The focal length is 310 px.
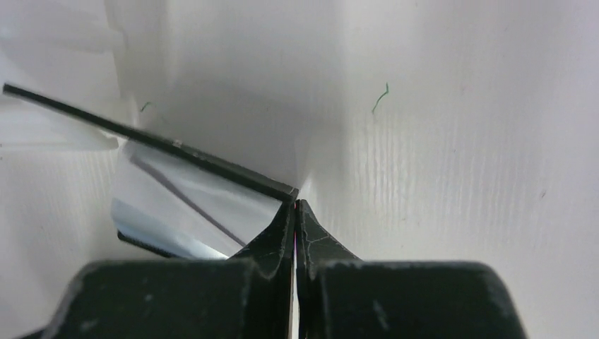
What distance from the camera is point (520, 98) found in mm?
158

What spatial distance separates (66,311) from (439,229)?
185 mm

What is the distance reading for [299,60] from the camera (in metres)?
0.165

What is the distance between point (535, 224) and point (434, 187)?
0.062 m

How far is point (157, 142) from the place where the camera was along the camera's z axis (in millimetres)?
180

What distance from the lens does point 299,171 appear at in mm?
180

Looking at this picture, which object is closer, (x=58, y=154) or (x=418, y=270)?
(x=418, y=270)

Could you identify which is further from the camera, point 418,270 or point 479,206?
point 479,206

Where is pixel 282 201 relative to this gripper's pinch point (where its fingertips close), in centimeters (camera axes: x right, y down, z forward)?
(-0.7, 0.0, 1.7)

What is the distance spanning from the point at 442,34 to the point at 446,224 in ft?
0.343

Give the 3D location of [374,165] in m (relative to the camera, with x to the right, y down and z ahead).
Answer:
(0.044, -0.003, 0.175)

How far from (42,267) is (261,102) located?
20.1 centimetres

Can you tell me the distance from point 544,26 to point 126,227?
250mm

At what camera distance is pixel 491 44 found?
0.503 feet

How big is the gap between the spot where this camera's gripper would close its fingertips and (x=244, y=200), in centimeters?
3.2

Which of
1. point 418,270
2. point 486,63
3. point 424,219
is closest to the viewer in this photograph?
point 418,270

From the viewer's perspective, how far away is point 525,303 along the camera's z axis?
0.610 feet

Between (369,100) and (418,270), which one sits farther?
(369,100)

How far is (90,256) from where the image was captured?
21.1 centimetres

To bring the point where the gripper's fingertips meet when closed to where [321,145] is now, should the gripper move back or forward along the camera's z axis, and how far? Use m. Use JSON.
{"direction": "forward", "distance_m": 0.026}

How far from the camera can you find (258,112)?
0.174 meters

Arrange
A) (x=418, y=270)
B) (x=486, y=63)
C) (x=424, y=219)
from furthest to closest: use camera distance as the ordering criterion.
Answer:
(x=424, y=219) → (x=486, y=63) → (x=418, y=270)

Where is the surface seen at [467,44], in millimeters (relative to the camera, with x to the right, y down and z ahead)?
(86, -65, 155)

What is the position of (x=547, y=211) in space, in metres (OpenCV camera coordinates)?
(0.141, 0.023, 0.171)

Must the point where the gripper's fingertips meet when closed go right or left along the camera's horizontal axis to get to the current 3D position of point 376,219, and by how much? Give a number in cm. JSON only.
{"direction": "right", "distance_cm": 4.9}

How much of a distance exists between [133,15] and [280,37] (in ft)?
0.274

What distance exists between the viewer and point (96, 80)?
17.9 cm
